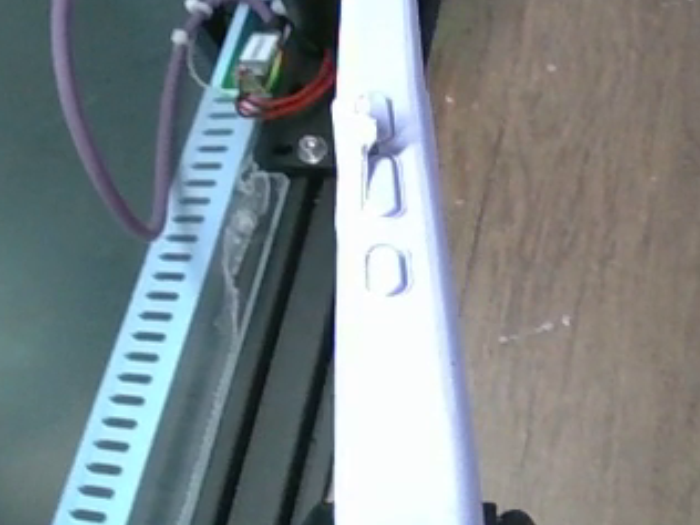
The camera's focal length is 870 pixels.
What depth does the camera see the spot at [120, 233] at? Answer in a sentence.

The spot at [120, 233] sits about 47.7 cm away.

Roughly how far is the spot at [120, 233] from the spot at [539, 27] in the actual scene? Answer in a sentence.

I'd say 24.9 cm.

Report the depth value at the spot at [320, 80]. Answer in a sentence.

It's about 45.6 cm away.

